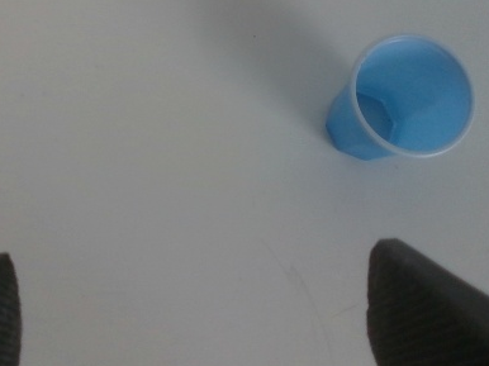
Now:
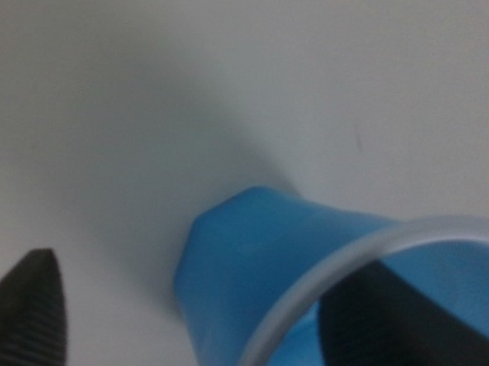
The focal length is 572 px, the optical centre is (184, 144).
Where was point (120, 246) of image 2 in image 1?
[308, 125]
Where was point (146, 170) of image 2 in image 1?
[317, 97]
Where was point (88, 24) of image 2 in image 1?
[294, 44]
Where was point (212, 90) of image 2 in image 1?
[342, 69]
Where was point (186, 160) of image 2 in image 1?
[333, 94]
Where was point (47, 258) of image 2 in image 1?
on the gripper
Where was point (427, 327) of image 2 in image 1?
on the gripper
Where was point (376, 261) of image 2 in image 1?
on the gripper
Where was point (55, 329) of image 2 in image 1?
on the gripper
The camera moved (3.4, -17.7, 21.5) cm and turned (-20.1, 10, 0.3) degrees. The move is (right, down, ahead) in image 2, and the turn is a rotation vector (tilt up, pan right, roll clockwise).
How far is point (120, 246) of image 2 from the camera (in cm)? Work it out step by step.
In image 1: (308, 125)
Lens distortion: small
Corrected for the turn = (308, 125) rotated by (20.1, -10, -0.3) degrees = (210, -85)
Disparity in y = -85 - 246 = -331 px
Pixels from centre = -85 - 144 = -229 px
Depth = (focal length × move down - pixels from centre × move ahead) / disparity = (572 × (-17.7) - (-229) × 21.5) / (-331) = (-10124.4 - (-4923.5)) / (-331) = -5200.9 / (-331) = 15.7 cm
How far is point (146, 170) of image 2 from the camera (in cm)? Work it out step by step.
In image 1: (317, 97)
Lens distortion: small
Corrected for the turn = (317, 97) rotated by (20.1, -10, -0.3) degrees = (221, -117)
Disparity in y = -117 - 170 = -287 px
Pixels from centre = -117 - 144 = -261 px
Depth = (focal length × move down - pixels from centre × move ahead) / disparity = (572 × (-17.7) - (-261) × 21.5) / (-287) = (-10124.4 - (-5611.5)) / (-287) = -4512.9 / (-287) = 15.7 cm
